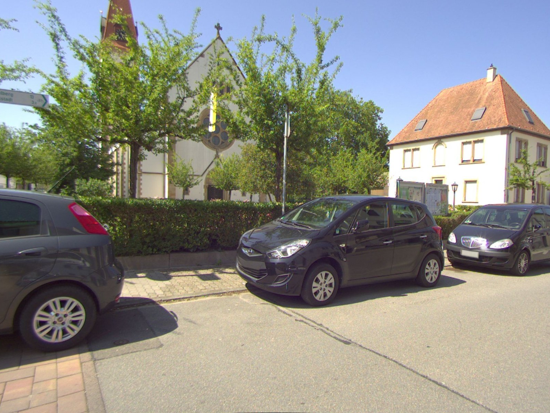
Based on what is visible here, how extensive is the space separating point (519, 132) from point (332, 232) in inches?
1308

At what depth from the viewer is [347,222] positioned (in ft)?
17.1

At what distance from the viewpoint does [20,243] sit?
3.02 m

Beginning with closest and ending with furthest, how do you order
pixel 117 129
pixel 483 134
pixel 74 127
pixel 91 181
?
1. pixel 74 127
2. pixel 117 129
3. pixel 483 134
4. pixel 91 181

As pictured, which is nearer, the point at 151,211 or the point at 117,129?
the point at 151,211

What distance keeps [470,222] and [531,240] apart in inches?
51.8

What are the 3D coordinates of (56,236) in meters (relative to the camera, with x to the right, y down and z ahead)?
(-2.06, 0.27, 3.18)

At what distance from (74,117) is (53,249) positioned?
406 centimetres

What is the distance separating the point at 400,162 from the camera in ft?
121

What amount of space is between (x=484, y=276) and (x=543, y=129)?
34579mm

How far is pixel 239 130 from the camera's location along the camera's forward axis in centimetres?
896

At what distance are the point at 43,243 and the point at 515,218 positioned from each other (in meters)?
11.4

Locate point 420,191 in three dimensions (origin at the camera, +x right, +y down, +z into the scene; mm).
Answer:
(4874, -488, 11353)

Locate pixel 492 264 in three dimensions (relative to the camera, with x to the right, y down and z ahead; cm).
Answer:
(500, 129, 776)

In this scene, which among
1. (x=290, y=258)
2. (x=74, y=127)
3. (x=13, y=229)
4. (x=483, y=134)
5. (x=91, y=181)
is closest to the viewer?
(x=13, y=229)

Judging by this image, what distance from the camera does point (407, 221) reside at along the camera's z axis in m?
5.98

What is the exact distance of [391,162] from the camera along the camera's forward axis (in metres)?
38.0

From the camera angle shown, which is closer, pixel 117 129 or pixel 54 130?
pixel 54 130

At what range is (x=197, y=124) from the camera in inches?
290

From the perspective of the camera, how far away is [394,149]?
37.7m

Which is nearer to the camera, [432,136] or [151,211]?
[151,211]

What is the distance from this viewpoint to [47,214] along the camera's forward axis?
3253 mm

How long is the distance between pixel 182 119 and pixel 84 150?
37829 mm
